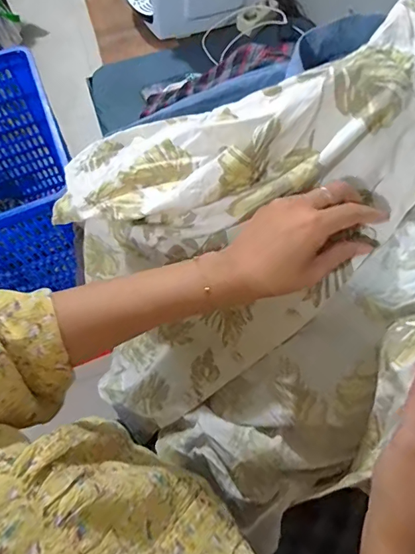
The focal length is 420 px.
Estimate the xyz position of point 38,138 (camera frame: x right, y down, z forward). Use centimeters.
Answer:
(-45.6, -37.4, 104.7)

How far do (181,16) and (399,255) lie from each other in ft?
3.08

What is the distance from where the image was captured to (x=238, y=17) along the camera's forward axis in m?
1.02

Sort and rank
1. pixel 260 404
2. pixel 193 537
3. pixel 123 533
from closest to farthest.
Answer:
pixel 123 533 < pixel 193 537 < pixel 260 404

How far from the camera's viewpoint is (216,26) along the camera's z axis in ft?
3.40

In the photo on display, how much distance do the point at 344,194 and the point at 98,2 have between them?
1.19 metres

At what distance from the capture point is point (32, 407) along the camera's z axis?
35.3 centimetres

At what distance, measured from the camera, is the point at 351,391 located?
39.6 cm

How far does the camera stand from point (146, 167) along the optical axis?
0.44 metres

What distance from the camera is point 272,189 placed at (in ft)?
1.19

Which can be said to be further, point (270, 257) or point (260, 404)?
point (260, 404)

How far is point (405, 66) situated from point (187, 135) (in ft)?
0.68

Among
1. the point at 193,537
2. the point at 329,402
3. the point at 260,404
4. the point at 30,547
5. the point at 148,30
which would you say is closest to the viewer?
the point at 30,547

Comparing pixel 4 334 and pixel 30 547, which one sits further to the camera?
pixel 4 334

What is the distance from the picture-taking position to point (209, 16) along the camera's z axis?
1008mm

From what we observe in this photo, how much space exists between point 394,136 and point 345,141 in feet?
0.14

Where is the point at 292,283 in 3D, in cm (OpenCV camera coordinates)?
(6.6, 0.2, 33.7)

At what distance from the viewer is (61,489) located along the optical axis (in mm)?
267

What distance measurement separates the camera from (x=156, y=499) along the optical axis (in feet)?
1.13

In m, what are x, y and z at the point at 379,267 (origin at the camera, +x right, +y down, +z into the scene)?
(0.146, -0.012, 0.372)

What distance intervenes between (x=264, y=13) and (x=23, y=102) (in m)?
0.67

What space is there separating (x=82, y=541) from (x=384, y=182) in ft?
1.12

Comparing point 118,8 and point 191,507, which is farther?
point 118,8
